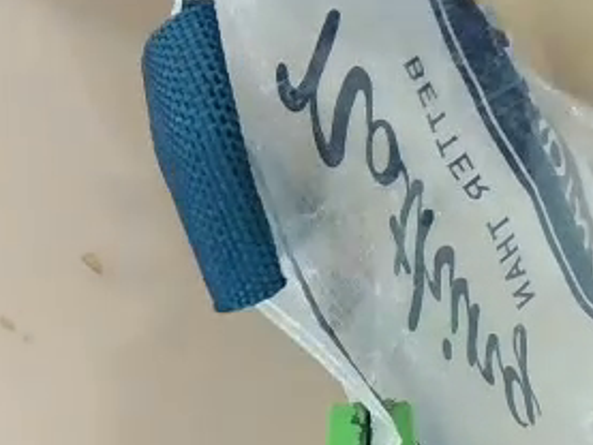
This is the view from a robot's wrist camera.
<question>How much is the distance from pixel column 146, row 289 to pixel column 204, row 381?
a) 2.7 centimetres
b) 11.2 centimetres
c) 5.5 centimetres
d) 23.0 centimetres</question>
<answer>c)</answer>
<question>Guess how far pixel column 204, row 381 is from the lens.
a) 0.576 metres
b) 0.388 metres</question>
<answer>b)</answer>
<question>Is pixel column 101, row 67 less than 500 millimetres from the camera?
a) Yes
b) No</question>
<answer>a)</answer>
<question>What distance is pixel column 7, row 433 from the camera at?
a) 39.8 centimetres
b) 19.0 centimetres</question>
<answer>a)</answer>
